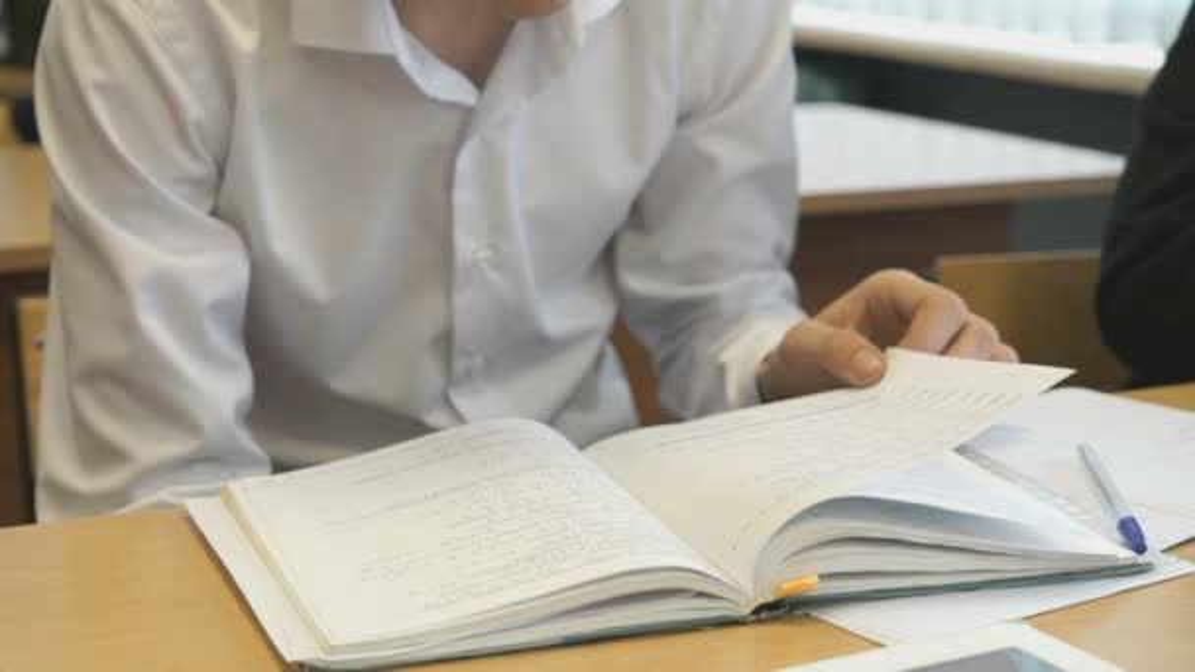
Query: What width must the gripper clear to close on the blue pen (cm)?
Result: 0.9 cm
